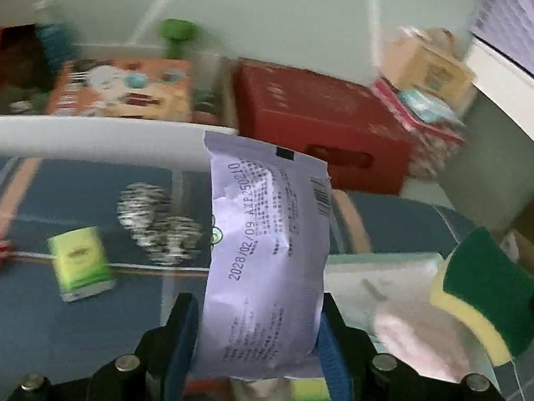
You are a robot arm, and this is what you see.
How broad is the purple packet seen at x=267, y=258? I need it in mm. Something like 40 mm.
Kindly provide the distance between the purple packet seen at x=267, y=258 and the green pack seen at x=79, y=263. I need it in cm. My estimate is 22.9 cm.
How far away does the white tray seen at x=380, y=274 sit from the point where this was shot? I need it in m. 0.373 m.
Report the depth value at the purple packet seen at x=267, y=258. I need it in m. I'd estimate 0.104 m.
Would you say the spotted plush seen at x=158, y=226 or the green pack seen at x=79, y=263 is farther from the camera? The spotted plush lies farther out.
